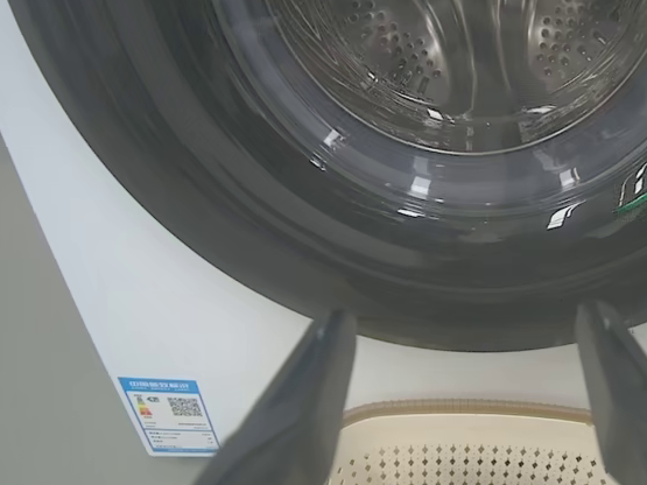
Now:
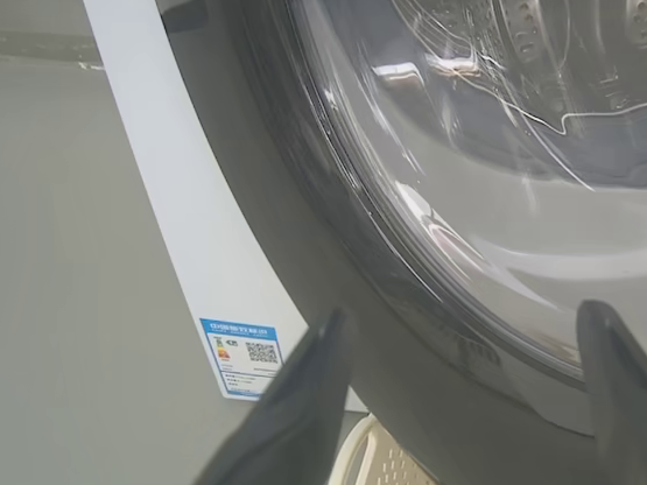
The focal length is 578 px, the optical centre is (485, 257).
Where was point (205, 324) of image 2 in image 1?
[124, 382]
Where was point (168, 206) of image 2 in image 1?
[77, 267]
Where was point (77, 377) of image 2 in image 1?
out of view
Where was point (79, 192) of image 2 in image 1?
out of view
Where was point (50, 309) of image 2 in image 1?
out of view
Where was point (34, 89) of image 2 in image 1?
out of view
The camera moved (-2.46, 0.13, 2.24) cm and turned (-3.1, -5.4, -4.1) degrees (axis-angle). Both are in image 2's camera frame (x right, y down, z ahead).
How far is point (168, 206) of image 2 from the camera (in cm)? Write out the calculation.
Same point in image 1: (77, 267)
Lens distortion: too large to triangulate
Depth ≈ 42.4 cm
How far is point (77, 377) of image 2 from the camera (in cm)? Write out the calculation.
Same point in image 1: out of view, so can't triangulate
Depth ≈ 60.0 cm
